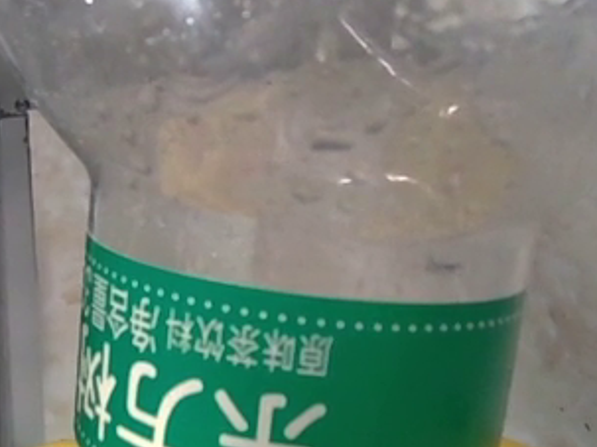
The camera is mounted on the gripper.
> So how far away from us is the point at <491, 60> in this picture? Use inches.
The z-distance from the camera to the point at <491, 60> is 2.4 inches.
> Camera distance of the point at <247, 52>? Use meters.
The estimated depth of the point at <247, 52> from the camera is 0.062 meters.
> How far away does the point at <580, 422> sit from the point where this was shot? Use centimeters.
Relative to the camera, the point at <580, 422> sits at a depth of 43.0 centimeters.
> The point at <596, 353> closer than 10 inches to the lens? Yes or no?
no
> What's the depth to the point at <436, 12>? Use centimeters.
The depth of the point at <436, 12> is 6.0 centimeters.
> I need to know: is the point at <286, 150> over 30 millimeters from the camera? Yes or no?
yes
